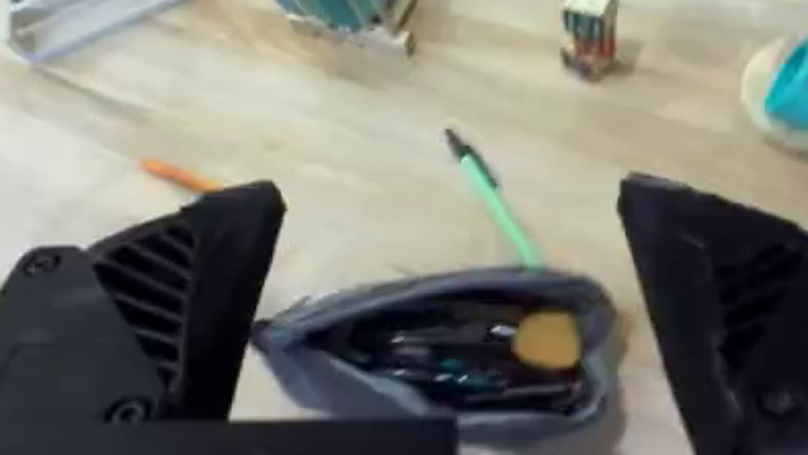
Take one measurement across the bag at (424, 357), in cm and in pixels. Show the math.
Actual size ~ 21.6 cm
Edge pixels: (268, 362), (610, 352)
Apparent size = sqrt((610 - 268)**2 + (362 - 352)**2) = 342 px
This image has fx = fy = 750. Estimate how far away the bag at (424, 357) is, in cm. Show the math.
Depth = focal length * actual size / apparent size = 750 * 21.6 / 342 = 47.4 cm
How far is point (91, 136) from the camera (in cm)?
69.6
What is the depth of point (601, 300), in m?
0.443
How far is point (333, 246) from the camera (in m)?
0.576
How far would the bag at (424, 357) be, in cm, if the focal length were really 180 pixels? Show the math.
Depth = focal length * actual size / apparent size = 180 * 21.6 / 342 = 11.4 cm
